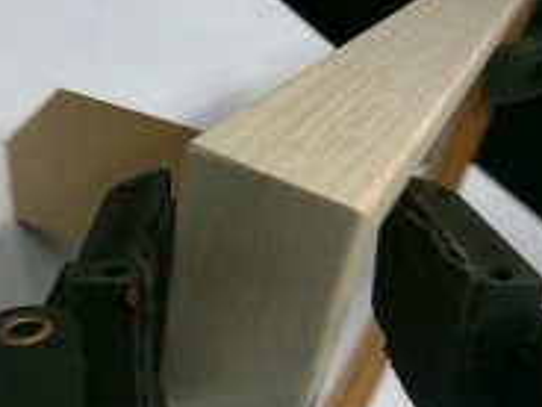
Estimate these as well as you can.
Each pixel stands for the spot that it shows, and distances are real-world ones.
How far do you reckon the point at (393, 98) is from the point at (463, 373)?
Answer:
4.2 cm
Estimate the distance that separates the point at (69, 154) and the point at (89, 263).
Answer:
19.3 cm
What is the distance between the camera and the point at (463, 373)?
Answer:
7.6 cm
Find the distance between the point at (260, 13) and the point at (145, 317).
Answer:
50.9 cm
I need to know: is the point at (393, 98) over 16 cm from the camera? (yes/no)
Answer:
no
how far away is the point at (89, 263) from the camera in this shot
Answer:
7.6 cm
